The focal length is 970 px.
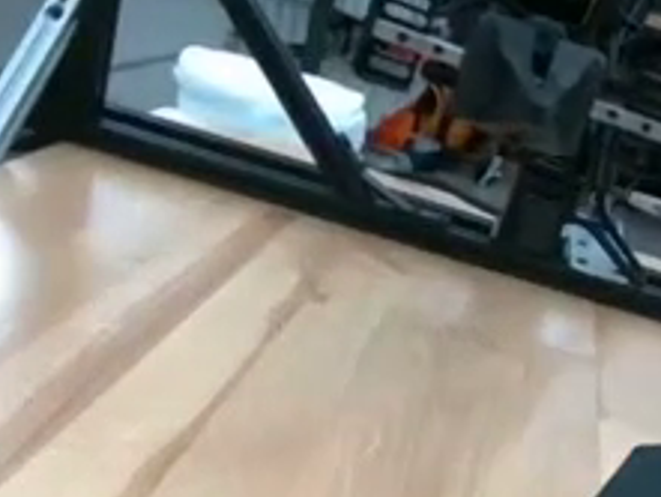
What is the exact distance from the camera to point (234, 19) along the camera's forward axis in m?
0.747

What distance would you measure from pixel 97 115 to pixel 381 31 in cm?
31.9

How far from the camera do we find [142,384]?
481mm

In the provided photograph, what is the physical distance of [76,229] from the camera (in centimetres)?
64.1

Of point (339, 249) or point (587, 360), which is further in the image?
point (339, 249)

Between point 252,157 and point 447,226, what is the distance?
0.530 feet

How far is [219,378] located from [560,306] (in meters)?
0.299

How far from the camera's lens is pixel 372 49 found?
21.69 inches

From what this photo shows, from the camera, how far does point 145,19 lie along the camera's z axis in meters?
4.517

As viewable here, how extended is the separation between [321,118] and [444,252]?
0.444 ft

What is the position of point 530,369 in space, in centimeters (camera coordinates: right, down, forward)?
(12.3, 7.4, 58.6)

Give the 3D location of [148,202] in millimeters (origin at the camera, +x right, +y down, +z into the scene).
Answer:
(-118, -30, 716)

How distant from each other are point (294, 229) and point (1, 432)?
336 millimetres

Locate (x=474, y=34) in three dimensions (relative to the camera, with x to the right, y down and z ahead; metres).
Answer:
(0.078, -0.115, 0.526)

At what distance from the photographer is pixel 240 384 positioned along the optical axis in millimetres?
499

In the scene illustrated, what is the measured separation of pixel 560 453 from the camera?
493 millimetres

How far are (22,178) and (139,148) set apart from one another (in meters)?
0.108

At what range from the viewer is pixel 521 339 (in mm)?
629

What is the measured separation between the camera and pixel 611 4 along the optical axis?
0.545 meters
